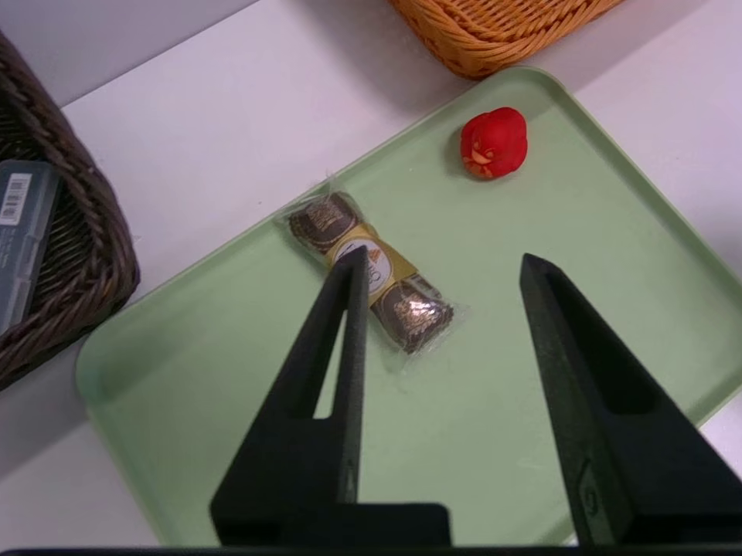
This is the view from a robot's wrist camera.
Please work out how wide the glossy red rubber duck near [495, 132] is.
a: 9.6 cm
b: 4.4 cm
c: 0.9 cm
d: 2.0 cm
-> b
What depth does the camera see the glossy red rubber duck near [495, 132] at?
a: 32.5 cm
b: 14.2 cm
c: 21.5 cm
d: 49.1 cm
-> a
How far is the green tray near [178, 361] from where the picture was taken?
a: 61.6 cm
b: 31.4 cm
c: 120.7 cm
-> b
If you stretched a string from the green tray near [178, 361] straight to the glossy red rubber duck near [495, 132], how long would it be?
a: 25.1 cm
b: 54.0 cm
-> a
